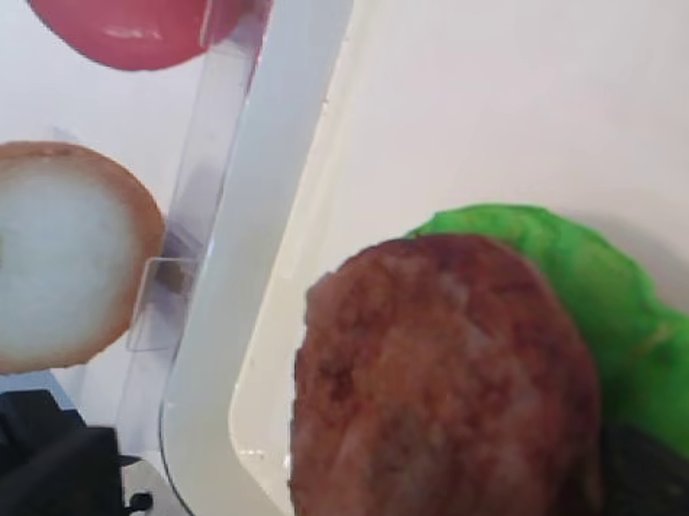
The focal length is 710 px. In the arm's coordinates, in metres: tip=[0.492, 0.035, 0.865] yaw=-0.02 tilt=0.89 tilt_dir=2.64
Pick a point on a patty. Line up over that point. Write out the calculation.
Patty: at (446, 493)
Going straight down, the gripper lands at: (377, 465)
Gap right in the image ≈ 0.013 m
Gap up in the image ≈ -0.003 m
Image right, in the arm's axes = (cos(yaw), sin(yaw)) = (cos(-0.02), sin(-0.02)) = (1.000, -0.020)
Image up, in the arm's axes = (-sin(yaw), cos(yaw)) = (0.020, 1.000)
Move = gap right × image right + gap up × image up = 0.013 × (1.000, -0.020) + (-0.003) × (0.020, 1.000) = (0.013, -0.003) m
Goal = tip + move = (0.492, 0.035) + (0.013, -0.003) = (0.505, 0.032) m
Length of the move = √(0.013² + (-0.003)²) = 0.013 m
Lined up already (within 0.02 m)? 0.013 < 0.02, so yes
